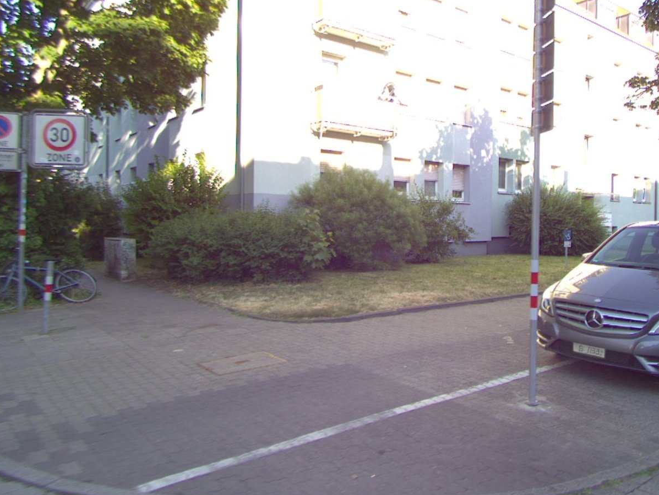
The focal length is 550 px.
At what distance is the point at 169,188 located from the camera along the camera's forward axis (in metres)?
14.8

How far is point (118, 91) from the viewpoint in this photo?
1314cm

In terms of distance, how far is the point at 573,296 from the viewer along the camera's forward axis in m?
5.29

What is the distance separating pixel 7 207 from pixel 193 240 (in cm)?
320

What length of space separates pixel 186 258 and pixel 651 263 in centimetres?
857

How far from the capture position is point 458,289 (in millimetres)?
10269

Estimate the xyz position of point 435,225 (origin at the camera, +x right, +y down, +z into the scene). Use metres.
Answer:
(3.04, -0.61, 15.40)

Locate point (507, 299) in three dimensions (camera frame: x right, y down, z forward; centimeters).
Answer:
(337, 95, 1006)

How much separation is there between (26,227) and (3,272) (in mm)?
897

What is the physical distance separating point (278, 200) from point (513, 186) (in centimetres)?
1093

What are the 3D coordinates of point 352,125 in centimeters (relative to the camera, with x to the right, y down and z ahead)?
(67, -337, 1567)

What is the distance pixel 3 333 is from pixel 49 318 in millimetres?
985

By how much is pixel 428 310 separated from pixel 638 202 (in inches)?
951

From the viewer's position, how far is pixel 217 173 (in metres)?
15.5

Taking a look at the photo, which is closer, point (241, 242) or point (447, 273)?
point (241, 242)

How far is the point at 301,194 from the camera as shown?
14.0m

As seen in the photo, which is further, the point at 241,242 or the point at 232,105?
the point at 232,105

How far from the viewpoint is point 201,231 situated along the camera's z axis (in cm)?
1145

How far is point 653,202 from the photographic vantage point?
28.6m

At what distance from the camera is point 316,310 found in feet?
27.8

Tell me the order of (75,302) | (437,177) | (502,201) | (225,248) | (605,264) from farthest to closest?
(502,201) → (437,177) → (225,248) → (75,302) → (605,264)

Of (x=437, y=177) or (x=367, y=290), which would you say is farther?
(x=437, y=177)

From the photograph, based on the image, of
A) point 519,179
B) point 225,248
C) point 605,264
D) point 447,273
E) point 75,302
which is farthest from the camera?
point 519,179
